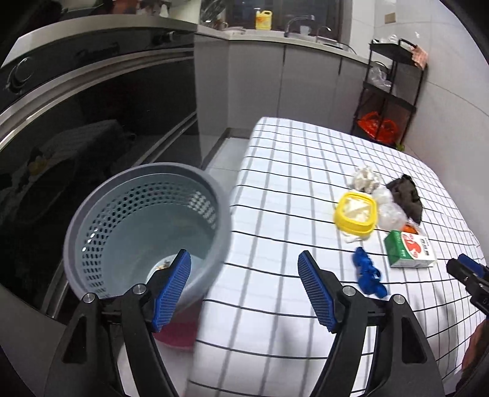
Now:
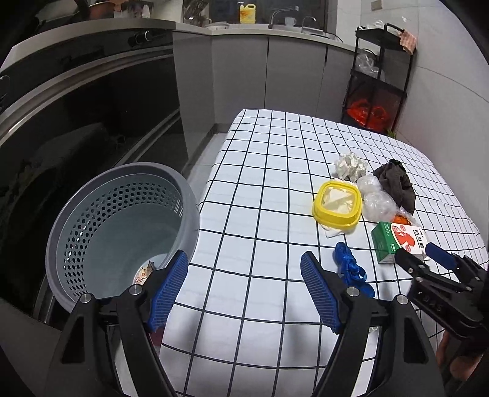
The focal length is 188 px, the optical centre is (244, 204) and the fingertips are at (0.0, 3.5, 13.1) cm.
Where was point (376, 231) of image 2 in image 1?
[388, 239]
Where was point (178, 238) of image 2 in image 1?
[217, 238]
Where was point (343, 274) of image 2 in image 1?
[362, 275]
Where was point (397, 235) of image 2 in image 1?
[406, 243]
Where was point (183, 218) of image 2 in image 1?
[218, 219]
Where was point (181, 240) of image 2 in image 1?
[219, 241]
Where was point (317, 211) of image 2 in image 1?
[339, 219]
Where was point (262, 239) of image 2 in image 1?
[290, 242]
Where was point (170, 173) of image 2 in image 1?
[200, 175]
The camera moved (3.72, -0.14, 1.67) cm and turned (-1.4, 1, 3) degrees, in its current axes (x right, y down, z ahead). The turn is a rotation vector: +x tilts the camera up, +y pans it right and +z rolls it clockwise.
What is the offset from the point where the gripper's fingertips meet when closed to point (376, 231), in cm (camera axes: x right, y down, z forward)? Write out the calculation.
In image 1: (388, 239)
Lens distortion: too large to triangulate
Depth by eye ≈ 20.6 cm
Right of the camera ≈ 17.8 cm
Down from the camera ≈ 3.7 cm
Offset = (right, down, depth) - fingertips = (17.8, 3.7, 20.6) - (0.0, 3.5, 13.1) = (17.8, 0.2, 7.5) cm
Would the fingertips close on that exact spot? no
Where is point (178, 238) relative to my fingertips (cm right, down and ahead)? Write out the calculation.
In image 1: (217, 238)
Lens distortion: too large to triangulate
Depth by eye ≈ 18.7 cm
Right of the camera ≈ -7.0 cm
Down from the camera ≈ 3.5 cm
Offset = (right, down, depth) - fingertips = (-7.0, 3.5, 18.7) - (0.0, 3.5, 13.1) = (-7.0, 0.0, 5.6) cm
Would the fingertips close on that exact spot? no
